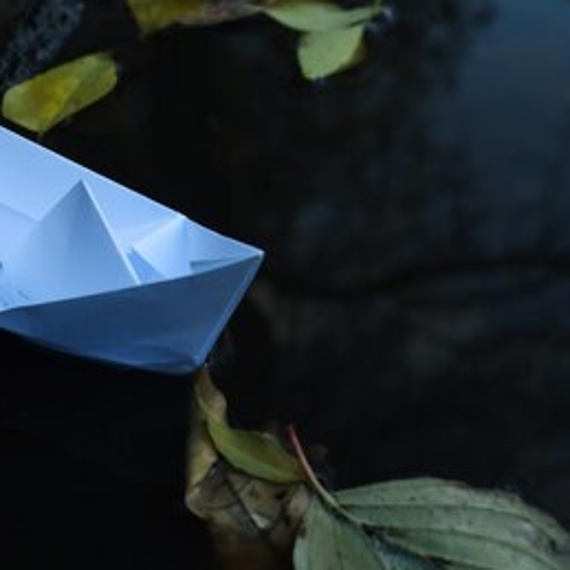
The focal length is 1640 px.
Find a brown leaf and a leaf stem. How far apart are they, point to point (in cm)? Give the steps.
Brown leaf: pixel (238, 500), depth: about 54.8 cm
Leaf stem: pixel (309, 469), depth: about 55.3 cm
Gap across the image: about 2.5 cm
Depth gap = 55.3 - 54.8 = 0.5 cm
Total distance = sqrt(gap across the image^2 + depth gap^2) = sqrt(2.5^2 + 0.5^2) = 2.5 cm
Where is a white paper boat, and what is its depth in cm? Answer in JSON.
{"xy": [80, 254], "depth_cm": 56.9}
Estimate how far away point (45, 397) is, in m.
0.575
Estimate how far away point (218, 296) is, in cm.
55.9
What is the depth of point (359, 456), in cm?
56.7
